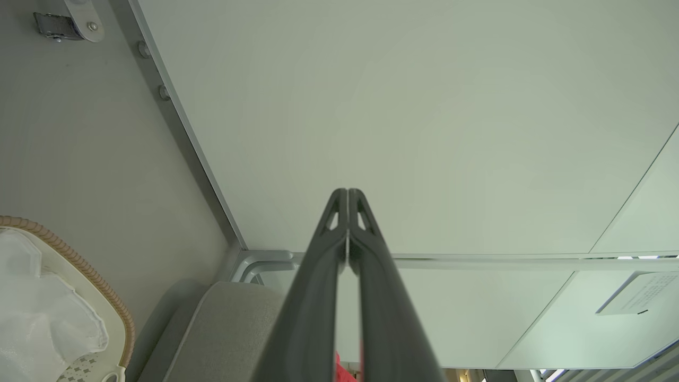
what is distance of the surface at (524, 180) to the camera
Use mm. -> The depth is 633 mm.
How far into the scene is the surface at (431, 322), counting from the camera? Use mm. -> Roughly 1082 mm from the viewpoint.
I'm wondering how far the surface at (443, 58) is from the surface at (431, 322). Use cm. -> Looks like 104.7 cm.
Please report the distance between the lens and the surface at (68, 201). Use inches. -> 16.7 in.
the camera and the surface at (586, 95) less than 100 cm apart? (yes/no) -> Yes
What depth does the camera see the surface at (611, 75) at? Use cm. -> Its depth is about 46.8 cm.
